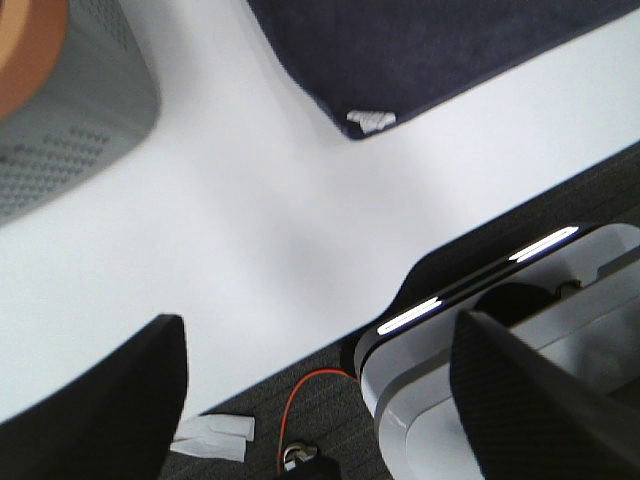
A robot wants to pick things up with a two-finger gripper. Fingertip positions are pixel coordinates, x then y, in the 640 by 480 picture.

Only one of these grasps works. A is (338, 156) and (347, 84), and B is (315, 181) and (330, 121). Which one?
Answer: A

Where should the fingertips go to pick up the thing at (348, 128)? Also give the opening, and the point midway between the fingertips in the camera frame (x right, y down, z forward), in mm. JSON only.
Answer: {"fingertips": [[328, 145], [347, 93]], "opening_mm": 41, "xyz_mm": [15, -72, 361]}

